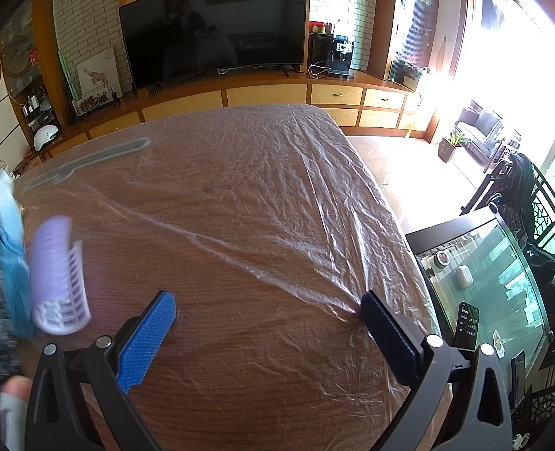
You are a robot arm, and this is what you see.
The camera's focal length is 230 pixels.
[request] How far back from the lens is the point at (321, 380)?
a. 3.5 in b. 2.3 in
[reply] a
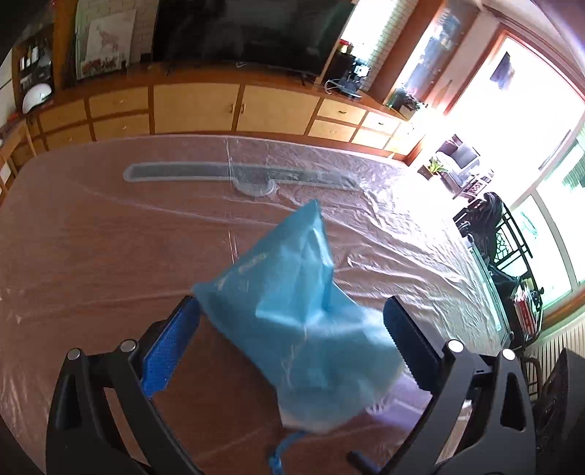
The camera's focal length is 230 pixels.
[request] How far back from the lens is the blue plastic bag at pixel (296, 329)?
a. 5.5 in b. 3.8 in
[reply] b
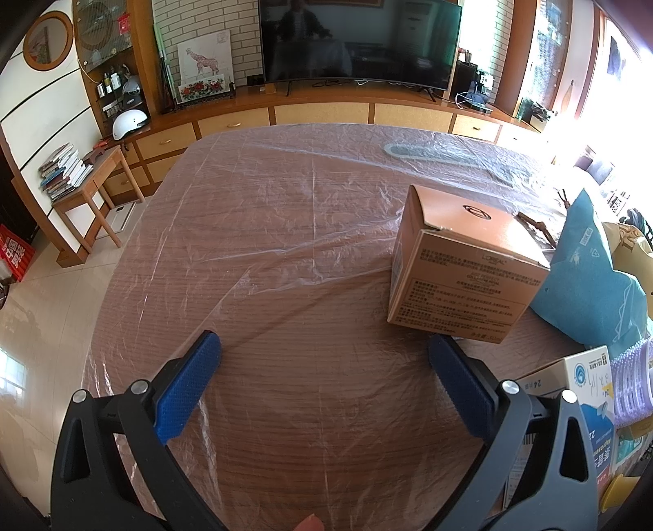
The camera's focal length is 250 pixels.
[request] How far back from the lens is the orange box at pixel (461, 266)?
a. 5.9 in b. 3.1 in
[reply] b
